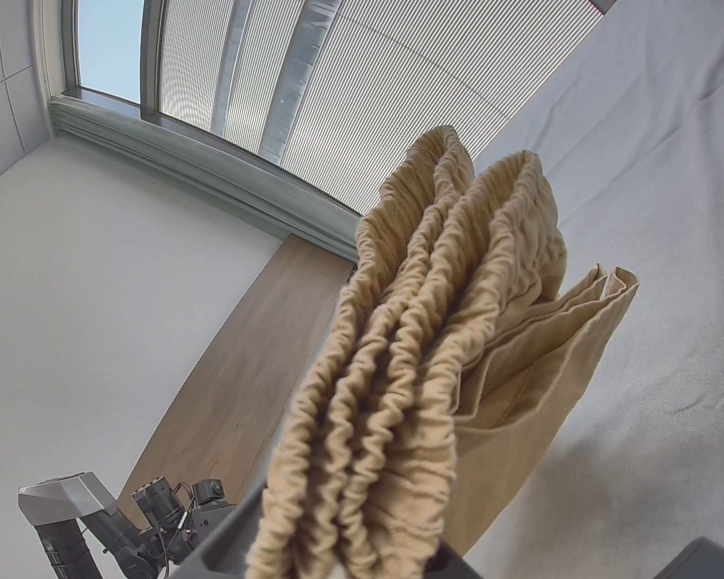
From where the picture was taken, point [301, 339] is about 115.1 centimeters away.
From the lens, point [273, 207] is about 132.6 centimeters away.
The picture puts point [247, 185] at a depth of 125.0 centimeters.
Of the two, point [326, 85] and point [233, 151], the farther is point [233, 151].
